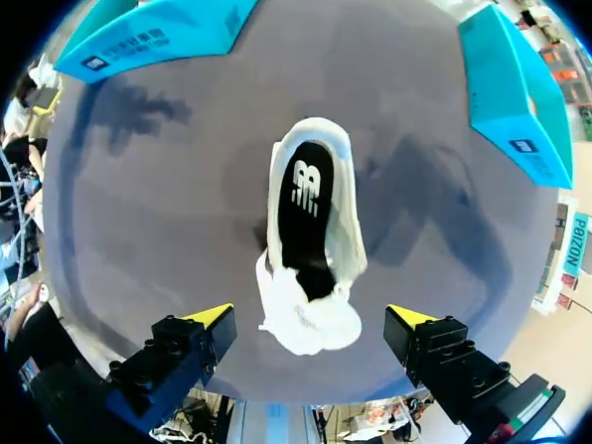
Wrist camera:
Operator: Please compute the straight-line distance between the surface at (362, 161) and the surface at (382, 220). Answer in a sentence.
Robot: Measured point to point, the surface at (362, 161) and the surface at (382, 220) are 8.5 cm apart.
Operator: How much distance separates the camera from the surface at (426, 233)? Answer in a sentence.
Robot: The surface at (426, 233) lies at roughly 27.7 cm from the camera.
Operator: Let me know the depth of the surface at (209, 298). Answer in a sentence.
Robot: Measured from the camera, the surface at (209, 298) is 28.4 cm away.
